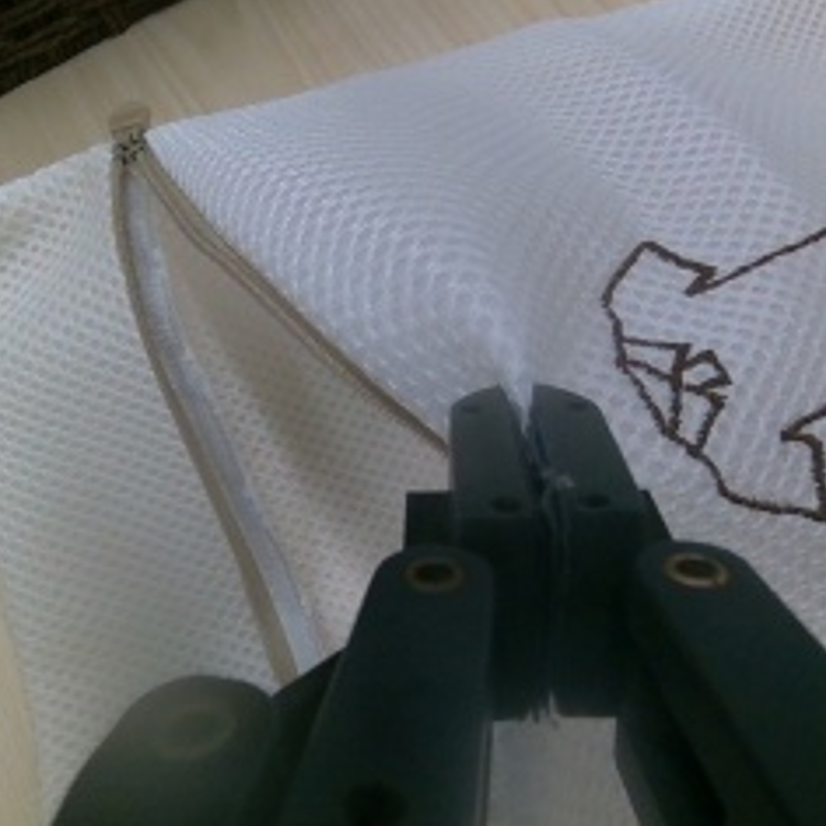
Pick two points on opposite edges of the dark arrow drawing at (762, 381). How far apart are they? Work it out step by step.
True size ≈ 6.2 cm
Edge pixels: (714, 267), (821, 518)
Apparent size = √((821 − 714)² + (518 − 267)²) = 273 px
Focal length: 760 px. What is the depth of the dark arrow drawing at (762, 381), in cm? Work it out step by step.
Depth = focal length × true size ÷ apparent size = 760 × 6.2 ÷ 273 = 17.3 cm
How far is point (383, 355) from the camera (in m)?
0.144
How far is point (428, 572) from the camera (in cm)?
7.5
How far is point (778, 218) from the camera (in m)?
0.184
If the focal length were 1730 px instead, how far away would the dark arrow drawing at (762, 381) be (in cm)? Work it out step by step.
Depth = focal length × true size ÷ apparent size = 1730 × 6.2 ÷ 273 = 39.3 cm
